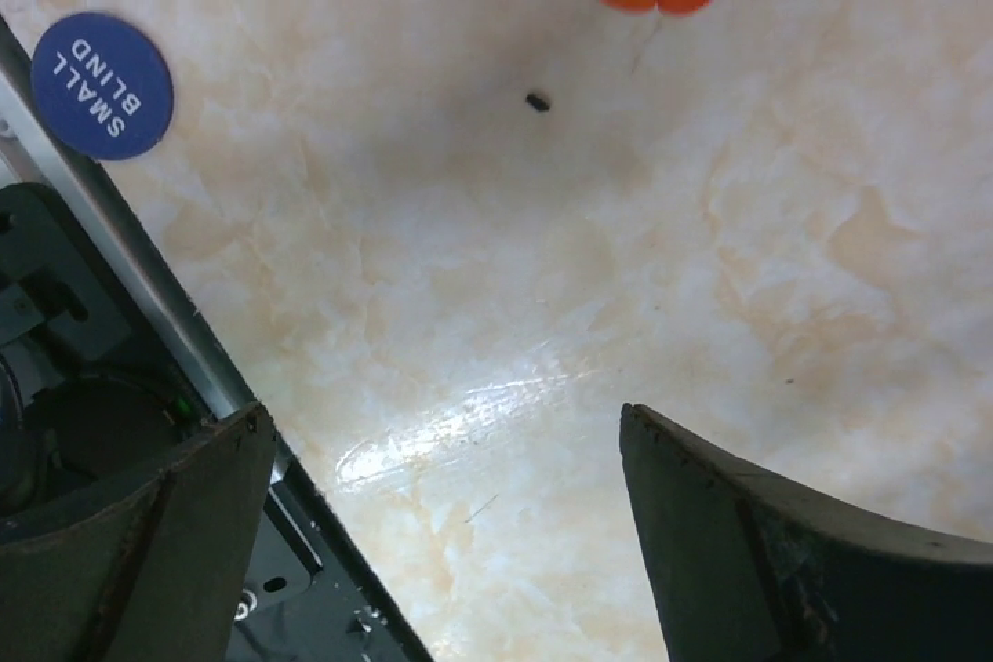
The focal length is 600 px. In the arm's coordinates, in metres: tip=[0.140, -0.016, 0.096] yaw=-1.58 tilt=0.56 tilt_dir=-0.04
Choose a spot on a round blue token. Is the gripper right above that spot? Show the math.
Round blue token: at (102, 82)
Where the gripper would land: (437, 312)
Gap right in the image ≈ -0.116 m
Gap up in the image ≈ 0.083 m
Image right, in the arm's axes = (cos(yaw), sin(yaw)) = (cos(-1.58), sin(-1.58)) = (-0.009, -1.000)
Image up, in the arm's axes = (-sin(yaw), cos(yaw)) = (1.000, -0.009)
Move = gap right · image right + gap up · image up = -0.116 · (-0.009, -1.000) + 0.083 · (1.000, -0.009) = (0.084, 0.115) m
Target = tip + move = (0.140, -0.016) + (0.084, 0.115) = (0.224, 0.099) m
Length of the move = √(0.084² + 0.115²) = 0.142 m
Lined up (within 0.02 m)? 0.142 ≥ 0.02, so no
